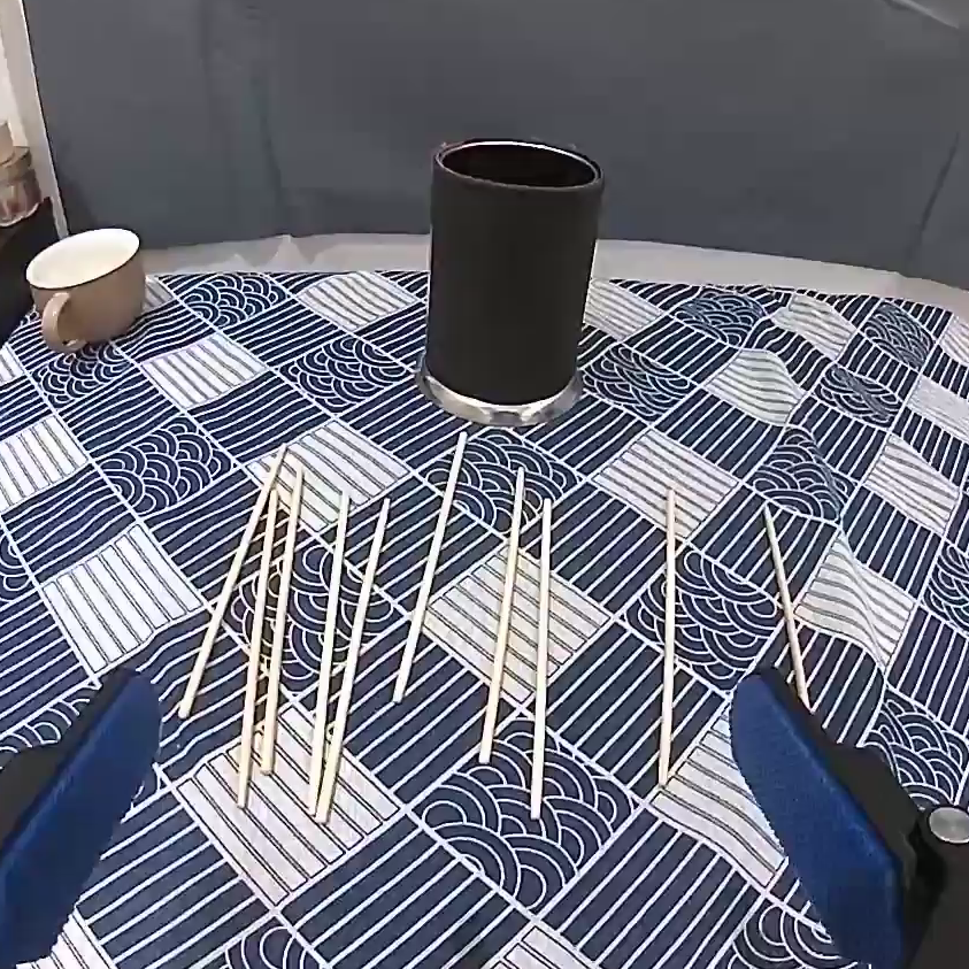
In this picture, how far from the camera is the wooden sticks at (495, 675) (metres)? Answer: 0.331 m.
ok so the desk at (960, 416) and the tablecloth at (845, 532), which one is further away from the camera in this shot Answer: The desk.
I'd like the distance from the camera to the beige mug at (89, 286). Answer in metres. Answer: 0.482 m.
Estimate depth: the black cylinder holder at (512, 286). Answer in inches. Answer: 16.1 in.
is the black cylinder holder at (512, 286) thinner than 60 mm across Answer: No.
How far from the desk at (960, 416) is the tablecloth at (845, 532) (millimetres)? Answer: 244 mm.
